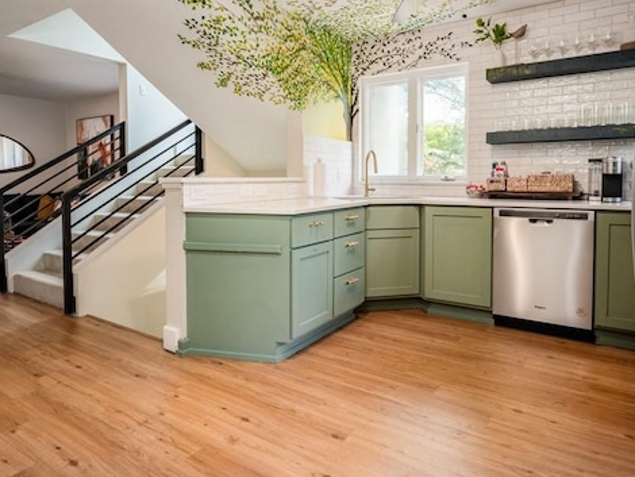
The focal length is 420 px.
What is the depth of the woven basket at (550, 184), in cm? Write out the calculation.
Edges: (526, 183), (574, 183)
True size: about 35.5 cm
Size in the image = 574 - 526 = 48 px
Depth = focal length * true size / size in the image = 420 * 35.5 / 48 = 310.6 cm
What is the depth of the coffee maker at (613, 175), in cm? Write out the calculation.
Edges: (613, 156), (612, 199)
True size: about 29.7 cm
Size in the image = sqrt((613 - 612)^2 + (199 - 156)^2) = 43 px
Depth = focal length * true size / size in the image = 420 * 29.7 / 43 = 290.1 cm
